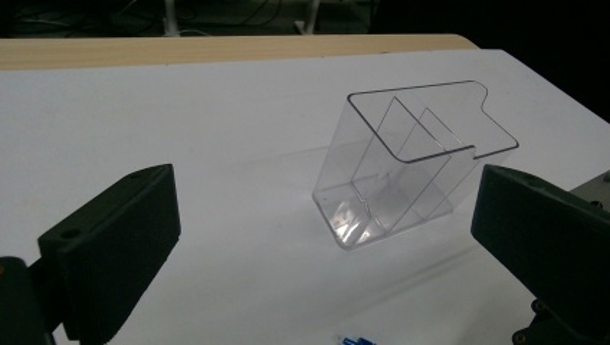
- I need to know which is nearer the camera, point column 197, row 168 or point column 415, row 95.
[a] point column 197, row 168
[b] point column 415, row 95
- [b] point column 415, row 95
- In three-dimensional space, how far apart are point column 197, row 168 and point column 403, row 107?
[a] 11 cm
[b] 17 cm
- [b] 17 cm
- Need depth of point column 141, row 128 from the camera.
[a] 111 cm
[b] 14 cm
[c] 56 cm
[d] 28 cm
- [d] 28 cm
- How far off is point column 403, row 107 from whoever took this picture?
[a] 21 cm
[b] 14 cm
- [a] 21 cm
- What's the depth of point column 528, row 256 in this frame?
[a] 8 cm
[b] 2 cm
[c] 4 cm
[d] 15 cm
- [a] 8 cm
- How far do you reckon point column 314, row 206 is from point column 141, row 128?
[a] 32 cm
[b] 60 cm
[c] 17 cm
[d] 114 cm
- [c] 17 cm
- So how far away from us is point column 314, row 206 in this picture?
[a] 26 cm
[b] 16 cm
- [a] 26 cm
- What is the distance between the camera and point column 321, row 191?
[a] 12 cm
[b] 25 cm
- [b] 25 cm
